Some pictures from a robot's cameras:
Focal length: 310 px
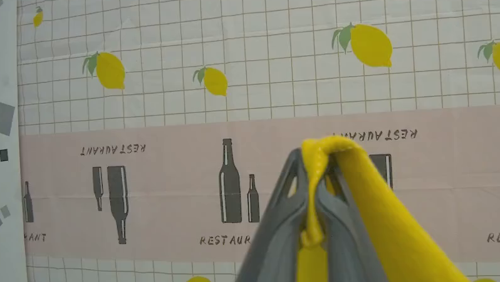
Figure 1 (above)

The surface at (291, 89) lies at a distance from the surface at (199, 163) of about 0.26 metres.
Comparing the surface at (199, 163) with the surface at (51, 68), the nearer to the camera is the surface at (199, 163).
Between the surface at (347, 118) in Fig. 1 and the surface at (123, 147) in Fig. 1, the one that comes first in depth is the surface at (347, 118) in Fig. 1.
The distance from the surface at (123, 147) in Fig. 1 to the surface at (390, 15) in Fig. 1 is 0.66 metres.
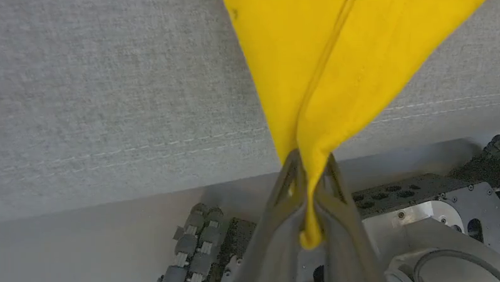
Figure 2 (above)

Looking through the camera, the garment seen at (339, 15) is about 0.12 metres away.
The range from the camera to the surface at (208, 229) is 0.37 metres.
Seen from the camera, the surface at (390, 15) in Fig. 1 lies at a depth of 0.58 metres.
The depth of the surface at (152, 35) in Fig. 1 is 0.73 metres.
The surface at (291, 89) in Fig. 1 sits 0.64 metres from the camera.
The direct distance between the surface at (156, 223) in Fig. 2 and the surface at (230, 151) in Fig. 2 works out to 0.35 metres.
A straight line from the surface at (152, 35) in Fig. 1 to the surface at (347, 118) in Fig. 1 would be 0.48 metres long.
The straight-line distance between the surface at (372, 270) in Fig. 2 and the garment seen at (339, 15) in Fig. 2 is 0.10 metres.
